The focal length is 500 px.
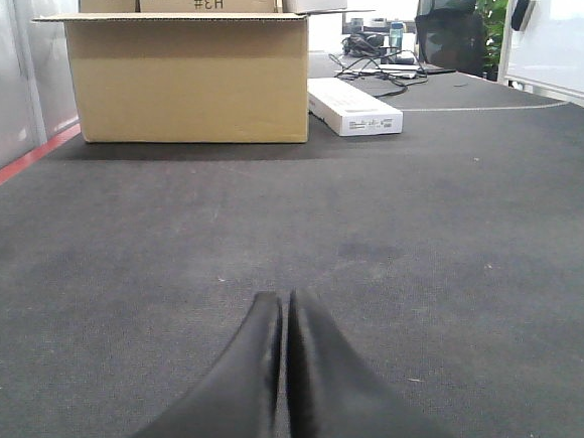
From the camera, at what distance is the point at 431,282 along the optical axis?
49.2cm

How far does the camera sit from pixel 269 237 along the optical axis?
0.590 meters

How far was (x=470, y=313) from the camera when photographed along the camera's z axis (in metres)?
0.443

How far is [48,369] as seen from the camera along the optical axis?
0.380 m

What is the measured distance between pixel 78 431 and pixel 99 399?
28 mm

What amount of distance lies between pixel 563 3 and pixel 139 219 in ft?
4.652

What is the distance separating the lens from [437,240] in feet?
1.907

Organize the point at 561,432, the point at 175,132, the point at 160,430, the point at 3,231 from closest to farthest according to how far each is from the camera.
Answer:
the point at 160,430 < the point at 561,432 < the point at 3,231 < the point at 175,132

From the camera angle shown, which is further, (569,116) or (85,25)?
(569,116)

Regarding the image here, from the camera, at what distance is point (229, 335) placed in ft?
1.361

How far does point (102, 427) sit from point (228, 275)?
203 millimetres

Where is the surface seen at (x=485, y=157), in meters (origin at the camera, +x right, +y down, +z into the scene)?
(0.351, -0.111, 0.901)

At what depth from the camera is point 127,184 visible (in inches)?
30.35

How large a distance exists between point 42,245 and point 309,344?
0.564 m

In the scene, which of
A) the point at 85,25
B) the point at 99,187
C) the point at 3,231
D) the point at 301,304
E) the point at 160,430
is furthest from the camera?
the point at 85,25

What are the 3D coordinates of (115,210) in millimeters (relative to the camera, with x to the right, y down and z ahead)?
(-238, -11, 672)

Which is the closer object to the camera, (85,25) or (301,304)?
(301,304)

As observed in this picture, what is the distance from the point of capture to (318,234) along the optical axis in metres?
0.599

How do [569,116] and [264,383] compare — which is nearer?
[264,383]

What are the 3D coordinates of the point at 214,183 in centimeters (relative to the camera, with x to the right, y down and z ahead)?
(-12.0, -5.5, 77.4)

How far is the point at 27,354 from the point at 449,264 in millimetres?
400

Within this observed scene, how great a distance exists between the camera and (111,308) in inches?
17.84

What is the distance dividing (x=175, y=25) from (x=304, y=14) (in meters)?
0.235
